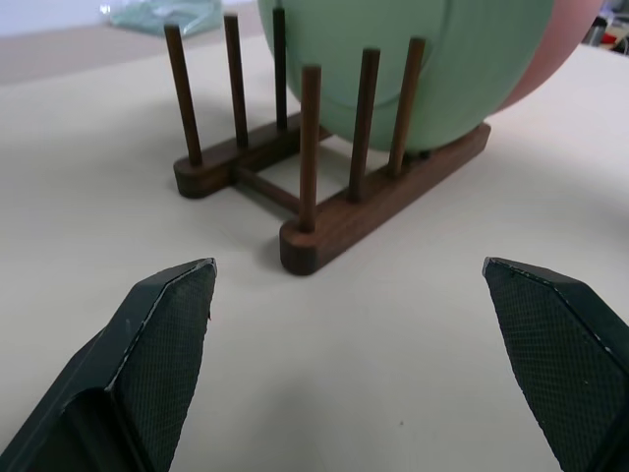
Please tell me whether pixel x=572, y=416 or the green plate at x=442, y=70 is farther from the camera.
green plate at x=442, y=70

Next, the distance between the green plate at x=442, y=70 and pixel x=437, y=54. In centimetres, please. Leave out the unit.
0.8

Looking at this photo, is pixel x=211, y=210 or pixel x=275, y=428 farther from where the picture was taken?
pixel x=211, y=210

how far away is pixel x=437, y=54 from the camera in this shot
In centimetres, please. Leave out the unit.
18.9

